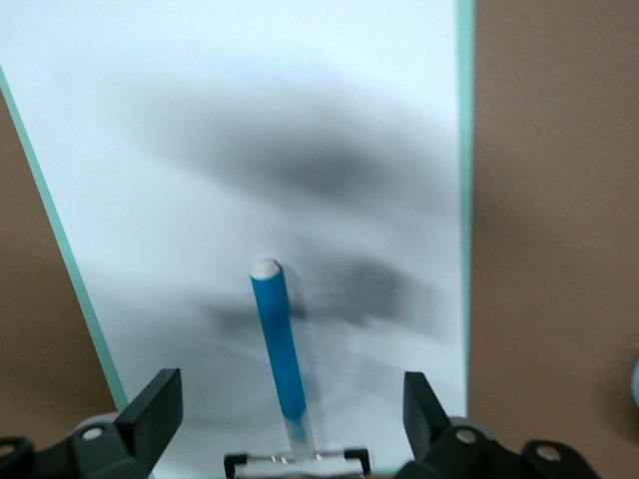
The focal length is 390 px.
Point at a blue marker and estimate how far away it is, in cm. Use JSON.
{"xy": [267, 274], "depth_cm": 20.1}
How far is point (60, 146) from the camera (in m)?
0.194
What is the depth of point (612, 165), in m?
0.187
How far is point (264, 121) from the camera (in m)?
0.185
